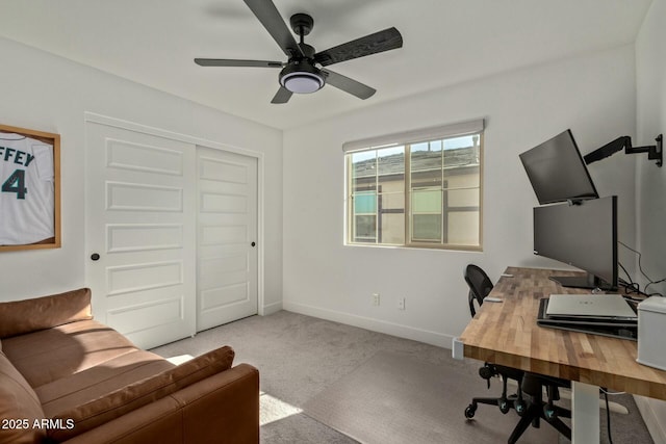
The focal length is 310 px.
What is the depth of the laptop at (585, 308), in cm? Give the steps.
Endpoints: (546, 306), (634, 310)
Actual size ≈ 34.5 cm
Size in pixels = sqrt((634 - 546)^2 + (310 - 306)^2) = 88 px
Depth = focal length * actual size / size in pixels = 310 * 34.5 / 88 = 121.5 cm
